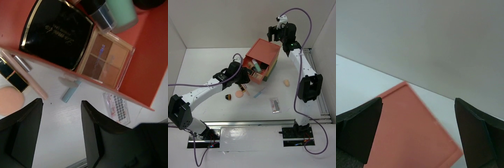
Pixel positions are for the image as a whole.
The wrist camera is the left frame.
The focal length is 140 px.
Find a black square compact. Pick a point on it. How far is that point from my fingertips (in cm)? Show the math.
Where the fingertips would meet: at (60, 102), depth ≈ 14.9 cm
Black square compact: at (56, 31), depth ≈ 13.7 cm
Forward = object depth - fingertip depth = 13.7 - 14.9 = -1.2 cm
Right of the fingertips ≈ -0.4 cm
Down from the fingertips ≈ -7.1 cm
Distance = sqrt(forward^2 + right^2 + down^2) = sqrt((-1.2)^2 + (-0.4)^2 + (-7.1)^2) = 7.2 cm
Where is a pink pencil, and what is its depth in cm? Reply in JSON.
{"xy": [25, 75], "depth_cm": 27.8}
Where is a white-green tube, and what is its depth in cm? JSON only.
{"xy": [122, 14], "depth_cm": 15.1}
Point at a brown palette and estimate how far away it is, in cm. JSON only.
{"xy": [107, 58], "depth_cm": 18.2}
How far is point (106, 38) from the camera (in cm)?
17.3
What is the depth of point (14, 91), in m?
0.27
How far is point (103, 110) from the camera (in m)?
0.37
